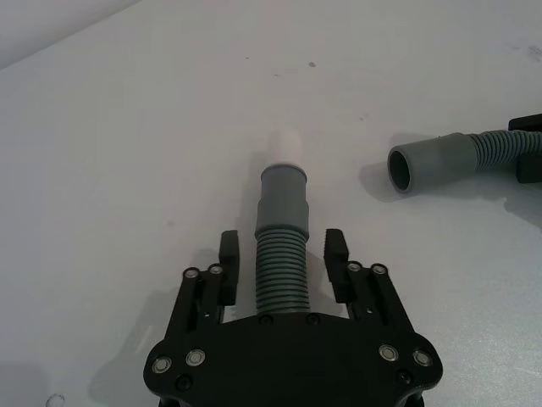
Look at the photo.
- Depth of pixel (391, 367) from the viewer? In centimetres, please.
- 9 cm
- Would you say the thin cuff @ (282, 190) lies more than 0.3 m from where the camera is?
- no
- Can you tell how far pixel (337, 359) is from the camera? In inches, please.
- 3 in
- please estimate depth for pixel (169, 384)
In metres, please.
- 0.09 m
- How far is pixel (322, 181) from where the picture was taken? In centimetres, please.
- 17 cm
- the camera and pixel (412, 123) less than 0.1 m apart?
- no
